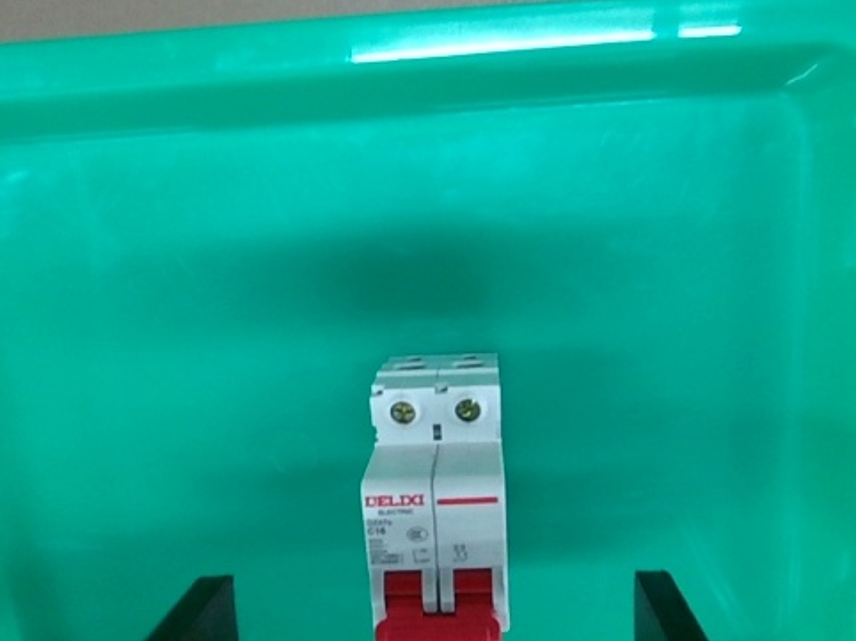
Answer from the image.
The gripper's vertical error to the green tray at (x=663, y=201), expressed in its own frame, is 9.6 cm up.
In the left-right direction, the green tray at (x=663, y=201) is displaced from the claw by 6.9 cm to the right.
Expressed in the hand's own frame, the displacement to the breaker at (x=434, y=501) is 0.1 cm to the left, 1.6 cm up and 1.3 cm forward.
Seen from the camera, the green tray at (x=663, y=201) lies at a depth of 21.8 cm.
